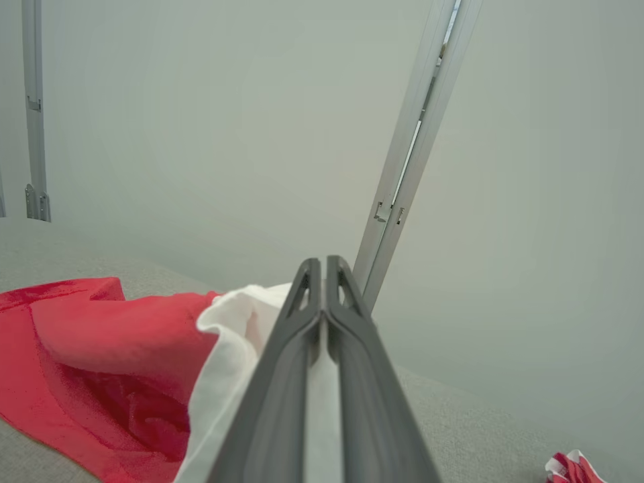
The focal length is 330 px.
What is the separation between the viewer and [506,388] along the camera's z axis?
66.0cm

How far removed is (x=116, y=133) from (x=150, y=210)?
0.208 meters

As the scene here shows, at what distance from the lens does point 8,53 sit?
2.473ft

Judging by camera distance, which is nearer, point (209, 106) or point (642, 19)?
point (642, 19)

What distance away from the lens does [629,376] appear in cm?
58.4

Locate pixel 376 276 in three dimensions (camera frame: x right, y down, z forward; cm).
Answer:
(11.1, 7.4, 68.8)

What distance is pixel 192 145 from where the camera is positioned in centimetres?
72.8

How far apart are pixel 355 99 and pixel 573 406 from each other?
2.339 feet

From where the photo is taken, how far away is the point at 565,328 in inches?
23.55

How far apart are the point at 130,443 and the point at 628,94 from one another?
761mm

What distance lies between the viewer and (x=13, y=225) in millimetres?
503

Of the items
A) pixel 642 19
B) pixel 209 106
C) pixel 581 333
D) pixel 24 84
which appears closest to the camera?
pixel 642 19

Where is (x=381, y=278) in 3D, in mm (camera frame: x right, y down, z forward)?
(122, 77, 685)

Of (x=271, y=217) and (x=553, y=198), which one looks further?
(x=271, y=217)

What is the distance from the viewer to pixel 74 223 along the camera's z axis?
907mm

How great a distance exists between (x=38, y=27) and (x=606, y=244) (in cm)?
134.3

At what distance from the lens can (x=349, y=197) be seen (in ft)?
2.134
